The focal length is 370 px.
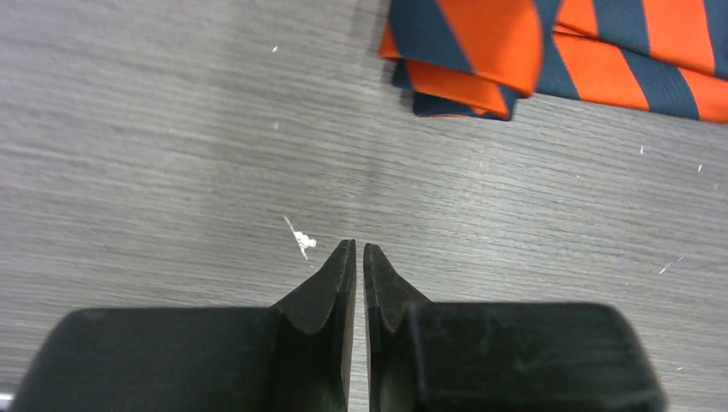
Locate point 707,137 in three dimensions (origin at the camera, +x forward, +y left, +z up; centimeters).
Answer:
(17.8, -16.6, 3.4)

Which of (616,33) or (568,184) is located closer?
(616,33)

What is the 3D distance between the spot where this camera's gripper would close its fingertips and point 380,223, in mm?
29

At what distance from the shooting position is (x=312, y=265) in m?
0.177

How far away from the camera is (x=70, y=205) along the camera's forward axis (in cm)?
15.7

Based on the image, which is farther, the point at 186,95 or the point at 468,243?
the point at 468,243

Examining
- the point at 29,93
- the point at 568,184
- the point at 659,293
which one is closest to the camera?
the point at 29,93

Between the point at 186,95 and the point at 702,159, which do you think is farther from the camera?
the point at 702,159

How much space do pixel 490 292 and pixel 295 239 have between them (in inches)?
4.06

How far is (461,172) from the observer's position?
0.171m

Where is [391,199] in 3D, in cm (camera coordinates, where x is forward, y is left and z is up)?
(17.1, -1.3, 0.4)

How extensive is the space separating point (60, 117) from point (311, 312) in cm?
14.1

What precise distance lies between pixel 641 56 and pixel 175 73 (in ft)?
0.636

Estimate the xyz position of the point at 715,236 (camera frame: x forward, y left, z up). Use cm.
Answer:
(19.5, -18.7, -1.5)

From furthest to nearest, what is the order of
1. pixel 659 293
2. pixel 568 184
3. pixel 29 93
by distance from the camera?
pixel 659 293 → pixel 568 184 → pixel 29 93

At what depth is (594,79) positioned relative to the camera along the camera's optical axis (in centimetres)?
15.8

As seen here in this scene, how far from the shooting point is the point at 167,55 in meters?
0.144

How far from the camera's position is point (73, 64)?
0.141 m

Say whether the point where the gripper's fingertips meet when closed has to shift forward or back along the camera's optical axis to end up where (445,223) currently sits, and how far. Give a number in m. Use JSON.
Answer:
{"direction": "forward", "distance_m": 0.028}

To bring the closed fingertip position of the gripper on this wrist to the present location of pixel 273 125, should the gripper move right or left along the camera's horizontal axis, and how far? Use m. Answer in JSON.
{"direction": "left", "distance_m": 0.036}

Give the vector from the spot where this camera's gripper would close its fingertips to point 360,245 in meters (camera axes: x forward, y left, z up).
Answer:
(0.027, -0.001, 0.000)

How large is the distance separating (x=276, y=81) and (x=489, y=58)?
0.083 m

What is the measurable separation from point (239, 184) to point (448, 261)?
105mm

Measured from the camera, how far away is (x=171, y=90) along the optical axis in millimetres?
148

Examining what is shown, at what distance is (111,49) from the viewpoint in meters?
0.141

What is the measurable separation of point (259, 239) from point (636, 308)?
8.16 inches

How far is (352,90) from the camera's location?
155 mm
